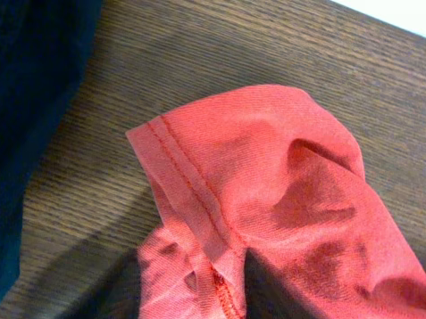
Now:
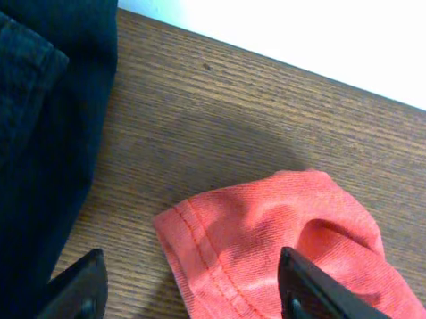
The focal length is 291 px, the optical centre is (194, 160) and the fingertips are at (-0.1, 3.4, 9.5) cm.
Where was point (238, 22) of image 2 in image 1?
out of view
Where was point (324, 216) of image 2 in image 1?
[302, 132]
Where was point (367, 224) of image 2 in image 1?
[346, 142]
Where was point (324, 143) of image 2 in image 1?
[321, 68]
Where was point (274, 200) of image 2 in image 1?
[247, 112]
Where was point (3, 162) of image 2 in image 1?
out of view
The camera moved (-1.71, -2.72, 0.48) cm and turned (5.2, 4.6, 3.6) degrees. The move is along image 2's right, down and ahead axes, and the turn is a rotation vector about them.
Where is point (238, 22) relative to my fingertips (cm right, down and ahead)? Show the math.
Same point in image 1: out of view, so can't triangulate
Depth by eye ≈ 13.0 cm
Right of the camera = (x − centre x) × depth / focal length = (238 − 194) × 13.0 / 291 = 2.0 cm
Down from the camera = (y − centre y) × depth / focal length = (22 − 160) × 13.0 / 291 = -6.2 cm
From the fingertips = (right, down, depth) − fingertips = (2.0, -6.2, 13.0) − (-0.1, 3.4, 9.5) = (2.1, -9.6, 3.5) cm
Between the fingers? no
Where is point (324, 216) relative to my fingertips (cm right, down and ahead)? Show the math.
Same point in image 1: (302, 132)
Lens distortion: small
With the camera's turn undone = (302, 132) rotated by (-5.2, -4.6, -3.6) degrees = (275, 153)
Disparity in y = 153 − 216 = -63 px
Pixels from centre = 153 − 160 = -7 px
Depth = (focal length × move down − pixels from centre × move ahead) / disparity = (291 × (-2.72) − (-7) × 0.48) / (-63) = (-791.52 − (-3.36)) / (-63) = -788.16 / (-63) = 12.5 cm
Right of the camera = (x − centre x) × depth / focal length = (324 − 194) × 12.5 / 291 = 5.6 cm
Down from the camera = (y − centre y) × depth / focal length = (216 − 160) × 12.5 / 291 = 2.4 cm
From the fingertips = (right, down, depth) − fingertips = (5.6, 2.4, 12.5) − (-0.1, 3.4, 9.5) = (5.7, -1.0, 3.0) cm
Between the fingers? no
